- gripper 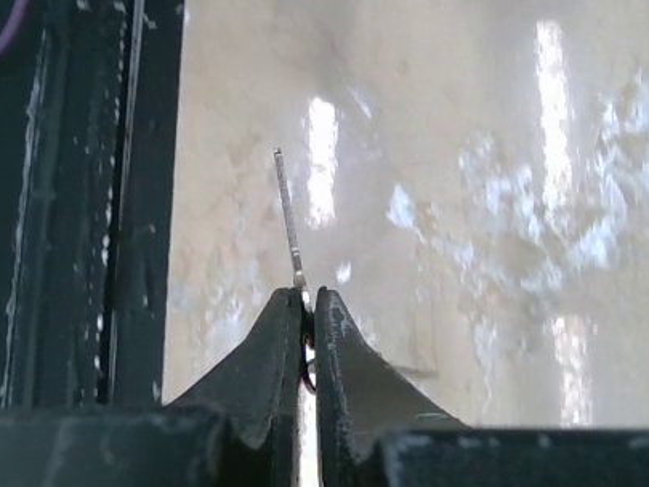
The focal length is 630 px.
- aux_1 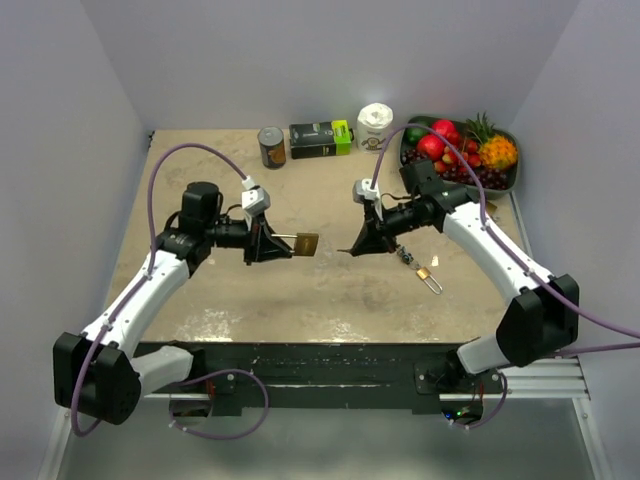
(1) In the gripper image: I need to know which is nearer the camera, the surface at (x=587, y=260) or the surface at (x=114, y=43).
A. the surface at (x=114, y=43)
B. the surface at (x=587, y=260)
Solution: B.
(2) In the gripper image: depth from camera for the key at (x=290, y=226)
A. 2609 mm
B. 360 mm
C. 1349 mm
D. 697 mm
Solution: B.
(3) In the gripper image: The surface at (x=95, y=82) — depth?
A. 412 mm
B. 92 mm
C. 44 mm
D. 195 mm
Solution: A.
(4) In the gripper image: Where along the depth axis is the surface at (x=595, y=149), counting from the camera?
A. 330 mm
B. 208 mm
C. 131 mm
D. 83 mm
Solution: A.
